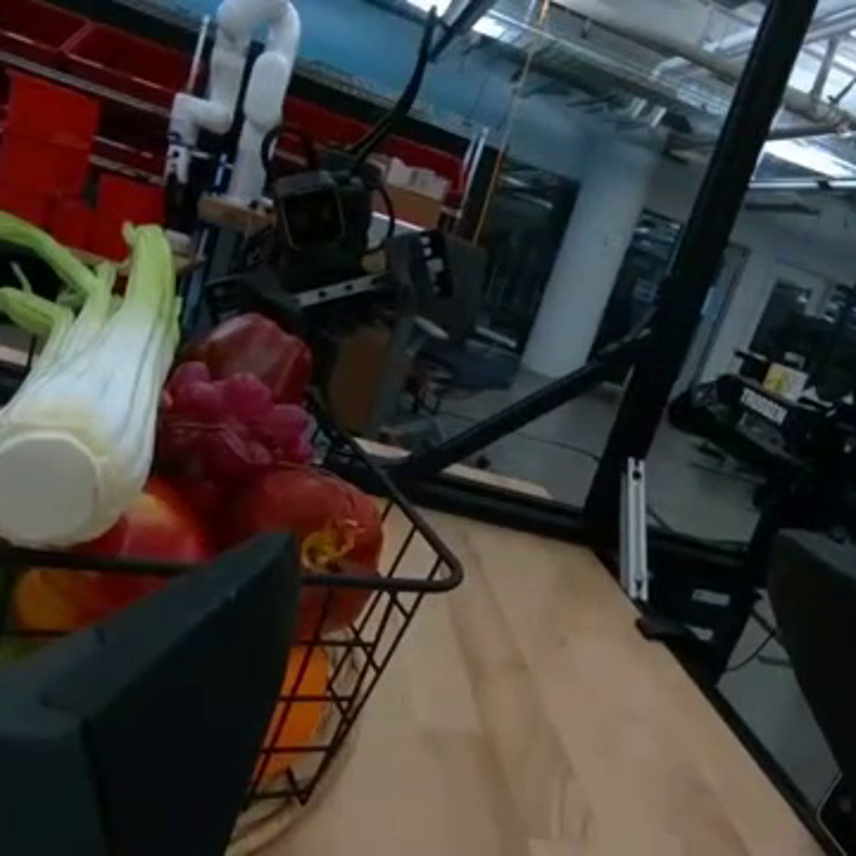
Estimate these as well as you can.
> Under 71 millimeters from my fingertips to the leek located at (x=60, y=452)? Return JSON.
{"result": false}
